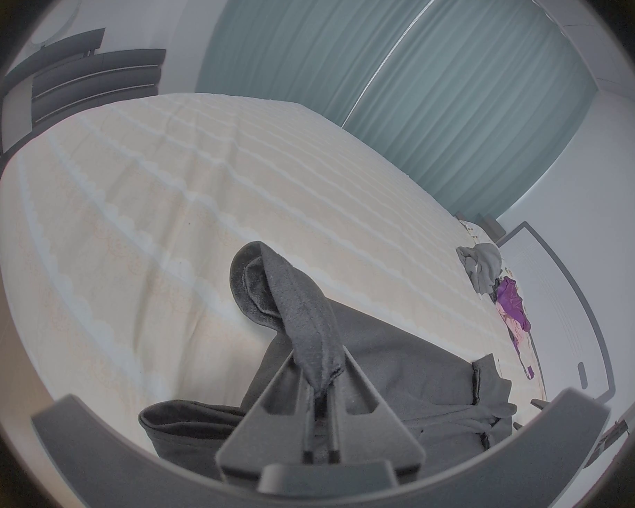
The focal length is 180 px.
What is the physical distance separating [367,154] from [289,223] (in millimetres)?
795

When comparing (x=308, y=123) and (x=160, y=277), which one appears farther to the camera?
(x=308, y=123)

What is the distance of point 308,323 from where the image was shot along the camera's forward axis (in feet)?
0.26

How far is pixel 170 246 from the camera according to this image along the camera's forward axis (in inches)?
5.16

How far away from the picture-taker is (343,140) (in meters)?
0.74

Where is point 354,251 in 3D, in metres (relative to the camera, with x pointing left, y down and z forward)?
(-0.051, -0.003, 0.250)

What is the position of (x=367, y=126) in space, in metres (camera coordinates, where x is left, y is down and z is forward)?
(-0.389, -1.008, 1.209)

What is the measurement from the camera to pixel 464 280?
0.43 m

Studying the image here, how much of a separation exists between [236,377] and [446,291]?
40.3cm

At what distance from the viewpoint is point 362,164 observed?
0.60 metres

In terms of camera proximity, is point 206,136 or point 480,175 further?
point 480,175

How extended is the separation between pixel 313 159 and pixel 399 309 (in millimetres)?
360

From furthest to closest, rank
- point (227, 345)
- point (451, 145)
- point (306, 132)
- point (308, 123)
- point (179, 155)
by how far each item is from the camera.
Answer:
point (451, 145), point (308, 123), point (306, 132), point (179, 155), point (227, 345)

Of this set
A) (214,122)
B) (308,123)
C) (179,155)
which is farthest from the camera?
(308,123)

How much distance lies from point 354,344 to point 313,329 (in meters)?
0.09

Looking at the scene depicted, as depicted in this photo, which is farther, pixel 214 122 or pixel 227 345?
pixel 214 122

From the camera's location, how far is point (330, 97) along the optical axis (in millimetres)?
1132

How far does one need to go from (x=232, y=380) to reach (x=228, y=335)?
3.2 centimetres

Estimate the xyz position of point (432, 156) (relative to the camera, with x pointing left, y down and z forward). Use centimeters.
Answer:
(-92.7, -79.7, 119.6)

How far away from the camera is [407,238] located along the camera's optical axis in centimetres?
37.5

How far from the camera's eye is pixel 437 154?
1172 millimetres

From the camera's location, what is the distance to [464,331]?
0.28 m

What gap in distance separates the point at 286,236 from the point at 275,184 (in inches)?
4.00
